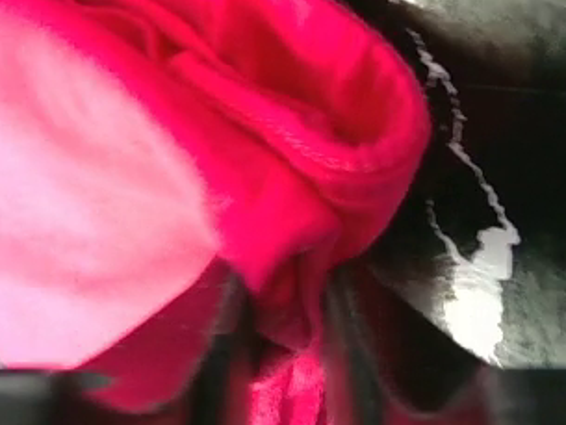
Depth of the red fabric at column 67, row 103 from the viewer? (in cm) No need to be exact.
15 cm, roughly.

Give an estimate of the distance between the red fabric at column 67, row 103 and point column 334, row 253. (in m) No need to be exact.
It's about 0.06 m.

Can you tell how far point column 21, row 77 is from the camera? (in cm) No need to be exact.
It's roughly 15 cm from the lens.

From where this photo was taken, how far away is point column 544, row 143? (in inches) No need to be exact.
4 in, roughly.

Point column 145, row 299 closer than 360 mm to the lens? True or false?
True.

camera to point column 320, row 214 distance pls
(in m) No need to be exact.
Around 0.12 m.

